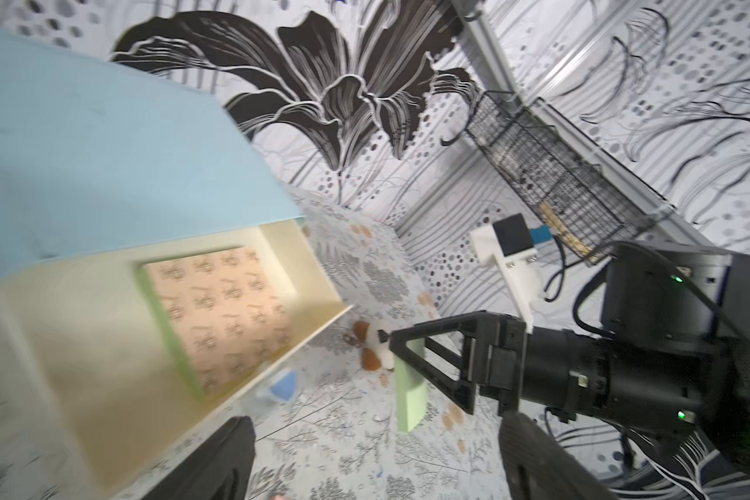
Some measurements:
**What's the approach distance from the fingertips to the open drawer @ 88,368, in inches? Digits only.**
1.4

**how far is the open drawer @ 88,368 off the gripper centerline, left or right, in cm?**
left by 13.0

